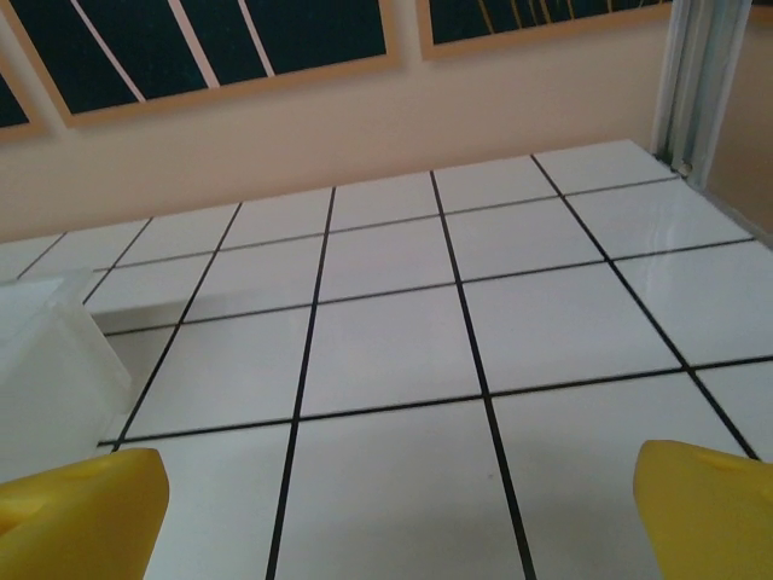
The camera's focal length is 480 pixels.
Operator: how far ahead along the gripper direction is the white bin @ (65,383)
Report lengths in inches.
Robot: 4.8 in
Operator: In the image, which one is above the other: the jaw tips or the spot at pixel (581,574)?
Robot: the jaw tips
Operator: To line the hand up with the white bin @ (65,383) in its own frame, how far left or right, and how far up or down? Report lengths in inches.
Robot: 6.3 in to the left / 2.8 in down
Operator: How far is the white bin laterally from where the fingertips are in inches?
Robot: 6.3 in to the left
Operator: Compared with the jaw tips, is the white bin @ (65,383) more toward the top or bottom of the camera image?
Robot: top
